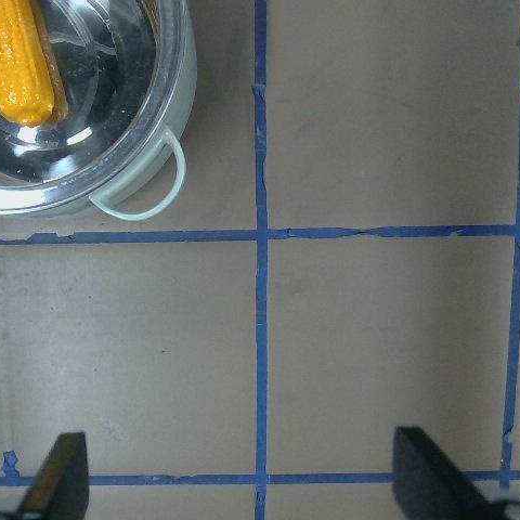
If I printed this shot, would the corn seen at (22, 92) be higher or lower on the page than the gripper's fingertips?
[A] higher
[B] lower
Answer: [A]
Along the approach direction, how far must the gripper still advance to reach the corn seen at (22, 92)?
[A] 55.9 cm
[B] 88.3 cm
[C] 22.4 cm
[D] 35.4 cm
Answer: [C]
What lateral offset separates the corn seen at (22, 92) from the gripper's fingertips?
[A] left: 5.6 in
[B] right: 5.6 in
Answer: [A]
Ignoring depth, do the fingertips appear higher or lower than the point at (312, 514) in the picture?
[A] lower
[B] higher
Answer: [B]
